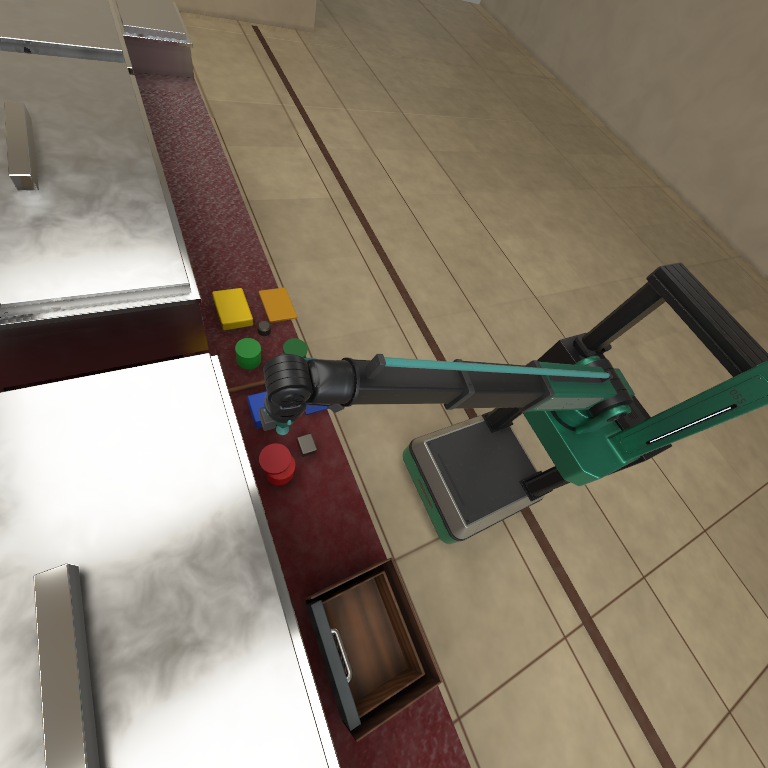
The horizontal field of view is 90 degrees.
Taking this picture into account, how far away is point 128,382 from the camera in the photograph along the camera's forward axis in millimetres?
655

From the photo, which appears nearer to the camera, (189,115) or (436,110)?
(189,115)

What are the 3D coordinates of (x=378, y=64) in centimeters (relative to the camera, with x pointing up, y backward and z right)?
(349.6, -415.0, -6.0)

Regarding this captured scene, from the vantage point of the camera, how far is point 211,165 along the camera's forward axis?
1490 mm

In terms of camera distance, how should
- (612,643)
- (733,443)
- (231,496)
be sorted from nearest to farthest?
(231,496) < (612,643) < (733,443)

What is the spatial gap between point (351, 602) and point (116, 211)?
3.324 feet

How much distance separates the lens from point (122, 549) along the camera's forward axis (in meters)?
0.538

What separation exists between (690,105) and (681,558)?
16.435ft

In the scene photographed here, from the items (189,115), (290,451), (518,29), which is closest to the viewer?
(290,451)

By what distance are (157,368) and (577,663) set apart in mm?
2029

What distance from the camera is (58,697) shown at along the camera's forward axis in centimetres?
42.7

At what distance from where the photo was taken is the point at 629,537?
2049mm

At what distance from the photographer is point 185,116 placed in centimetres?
159.7

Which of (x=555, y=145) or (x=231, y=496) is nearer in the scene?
(x=231, y=496)

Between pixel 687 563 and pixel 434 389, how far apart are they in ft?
7.506

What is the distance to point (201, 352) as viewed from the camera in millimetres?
1088

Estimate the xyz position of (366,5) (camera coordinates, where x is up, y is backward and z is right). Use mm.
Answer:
(4928, -4939, -228)

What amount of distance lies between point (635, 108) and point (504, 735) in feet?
21.070

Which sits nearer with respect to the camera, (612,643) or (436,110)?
(612,643)

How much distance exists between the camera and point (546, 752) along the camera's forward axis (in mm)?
1474

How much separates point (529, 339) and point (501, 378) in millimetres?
1978

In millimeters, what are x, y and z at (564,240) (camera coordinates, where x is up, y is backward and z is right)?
(1277, -3376, 1607)

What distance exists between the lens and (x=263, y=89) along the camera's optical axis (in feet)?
10.764
